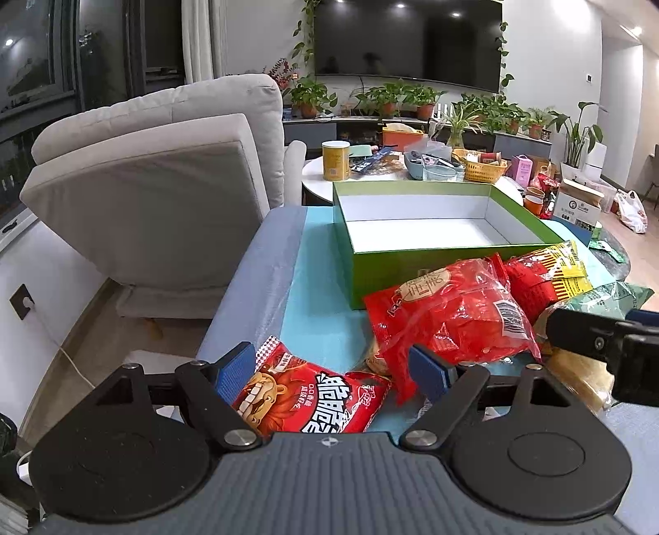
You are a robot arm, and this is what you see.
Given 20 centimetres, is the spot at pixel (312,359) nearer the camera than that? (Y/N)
N

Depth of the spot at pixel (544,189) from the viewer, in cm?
About 90.3 centimetres

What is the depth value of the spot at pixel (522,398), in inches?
About 2.8 inches

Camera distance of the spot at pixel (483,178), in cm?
About 92.0 centimetres

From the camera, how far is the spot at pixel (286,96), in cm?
About 209.6 centimetres

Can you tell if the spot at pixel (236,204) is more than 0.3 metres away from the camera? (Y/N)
Y

